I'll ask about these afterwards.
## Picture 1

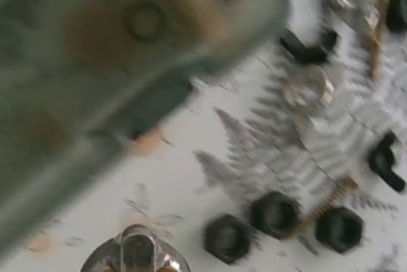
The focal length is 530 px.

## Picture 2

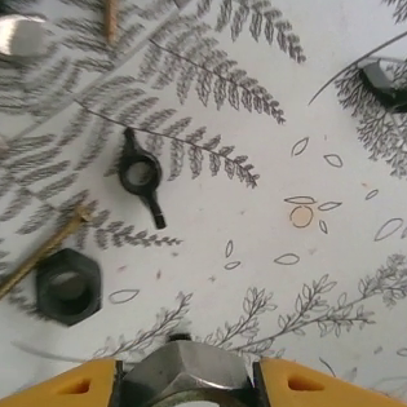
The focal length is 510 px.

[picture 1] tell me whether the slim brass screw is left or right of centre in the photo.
Right.
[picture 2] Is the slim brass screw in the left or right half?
Left.
